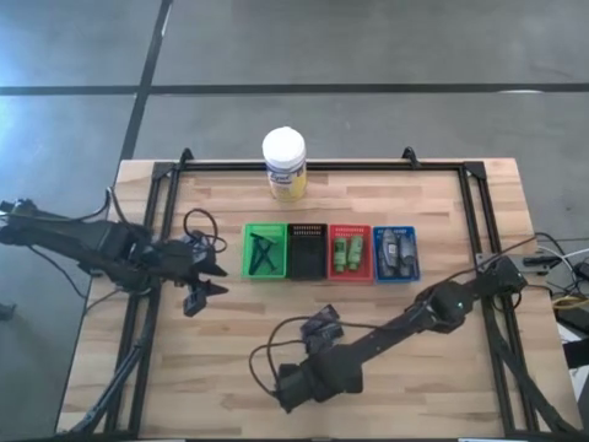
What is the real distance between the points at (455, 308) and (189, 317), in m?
0.510
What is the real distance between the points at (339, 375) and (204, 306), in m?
0.282
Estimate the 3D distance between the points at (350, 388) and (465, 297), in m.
0.316
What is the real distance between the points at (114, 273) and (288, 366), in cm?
44.6
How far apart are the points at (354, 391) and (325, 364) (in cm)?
20.3
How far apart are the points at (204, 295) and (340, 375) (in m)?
0.296
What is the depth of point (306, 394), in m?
0.737
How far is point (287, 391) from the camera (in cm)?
72.3
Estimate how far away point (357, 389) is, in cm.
85.0
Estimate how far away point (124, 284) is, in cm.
89.6
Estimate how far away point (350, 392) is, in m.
0.851
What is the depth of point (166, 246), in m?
0.678
